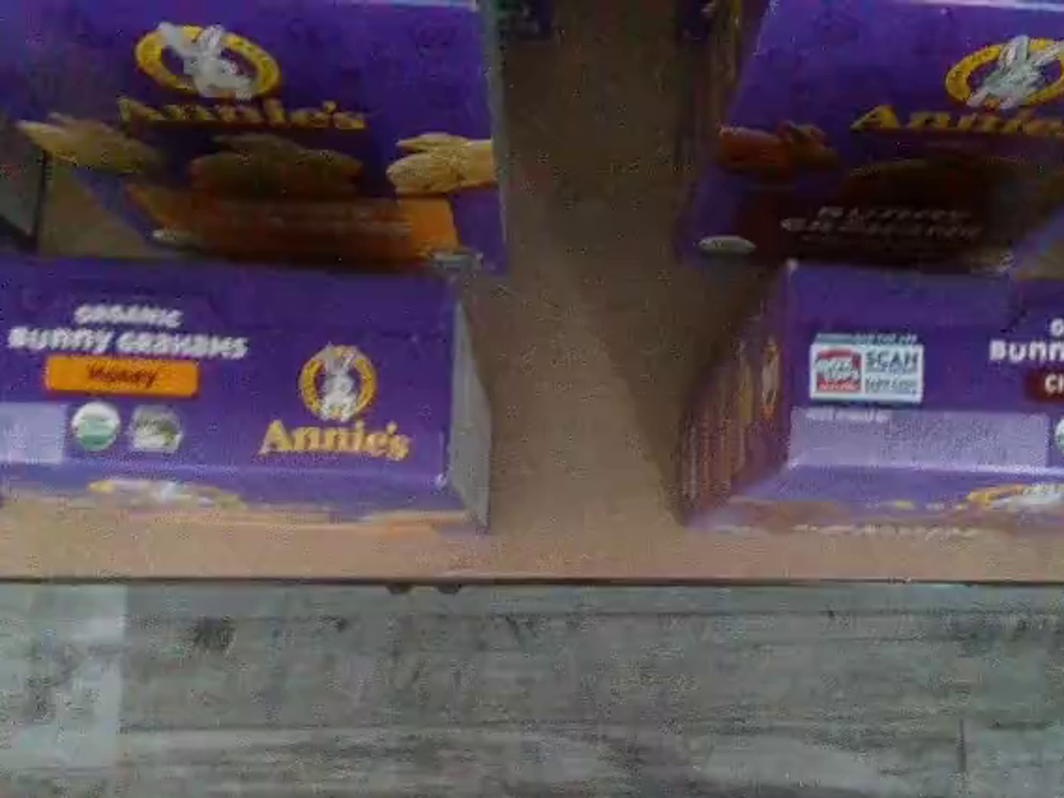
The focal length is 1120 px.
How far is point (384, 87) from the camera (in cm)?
29.6
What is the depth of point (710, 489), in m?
0.362
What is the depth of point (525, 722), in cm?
50.3
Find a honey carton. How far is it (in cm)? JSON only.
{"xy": [225, 375], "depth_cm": 24.4}
